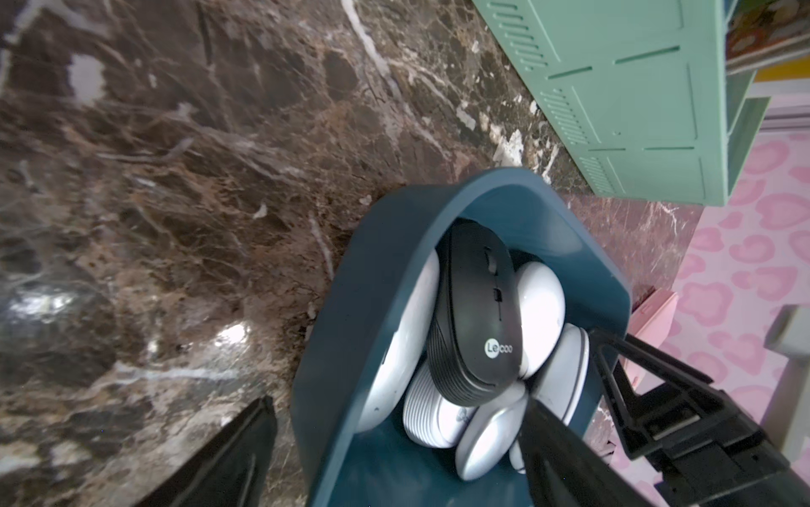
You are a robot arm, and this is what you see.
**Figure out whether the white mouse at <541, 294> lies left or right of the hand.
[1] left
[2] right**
2

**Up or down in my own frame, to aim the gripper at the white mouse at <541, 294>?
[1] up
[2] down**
2

